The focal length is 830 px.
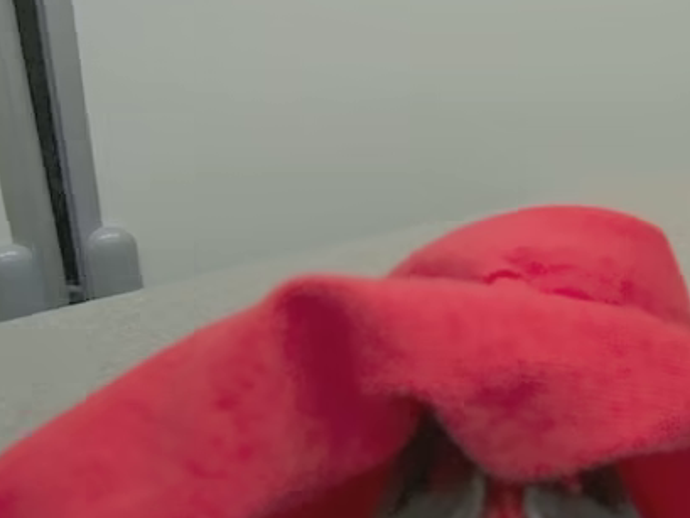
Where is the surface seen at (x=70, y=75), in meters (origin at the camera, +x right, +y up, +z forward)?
(-0.194, 0.133, 0.667)

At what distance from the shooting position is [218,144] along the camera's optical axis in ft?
2.46

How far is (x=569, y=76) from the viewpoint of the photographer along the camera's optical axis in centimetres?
90.7

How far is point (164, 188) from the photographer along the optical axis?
74.5cm

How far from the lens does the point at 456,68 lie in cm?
83.0

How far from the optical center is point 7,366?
35.3 centimetres

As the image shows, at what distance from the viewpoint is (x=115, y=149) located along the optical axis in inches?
27.93

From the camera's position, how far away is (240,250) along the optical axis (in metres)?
0.80

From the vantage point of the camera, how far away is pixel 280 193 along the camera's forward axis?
2.630 feet

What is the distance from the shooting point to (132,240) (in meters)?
0.75

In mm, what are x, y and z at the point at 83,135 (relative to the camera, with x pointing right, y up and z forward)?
(-193, 92, 694)

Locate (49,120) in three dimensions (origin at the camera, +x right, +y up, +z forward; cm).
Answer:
(-21.4, 10.1, 68.2)
